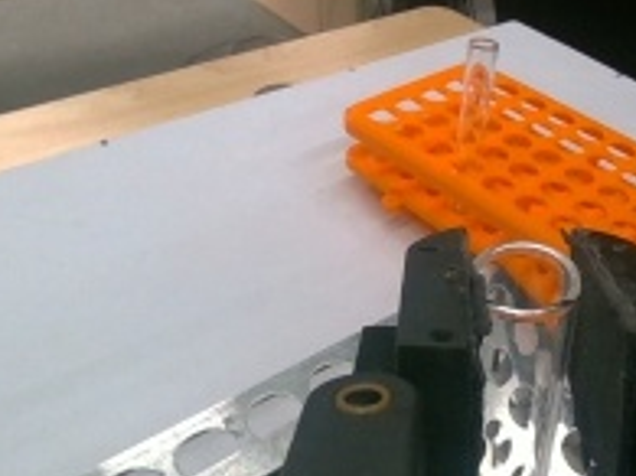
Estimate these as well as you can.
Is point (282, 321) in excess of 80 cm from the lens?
no

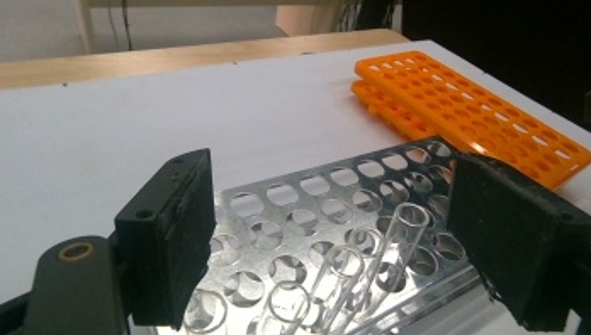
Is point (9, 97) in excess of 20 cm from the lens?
yes

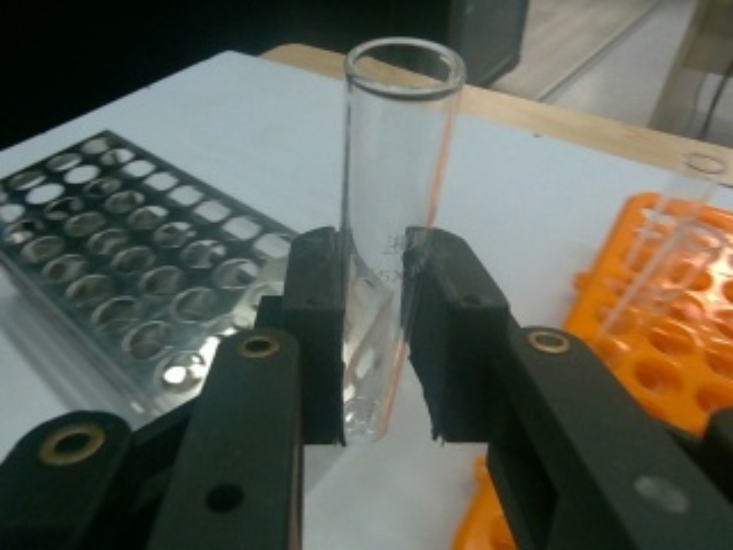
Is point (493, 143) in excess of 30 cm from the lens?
yes

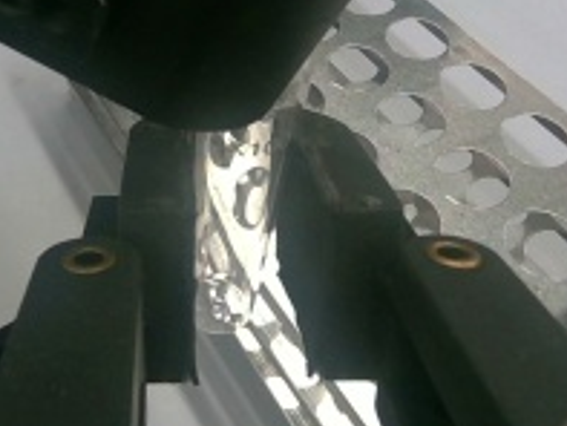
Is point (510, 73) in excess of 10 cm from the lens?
yes

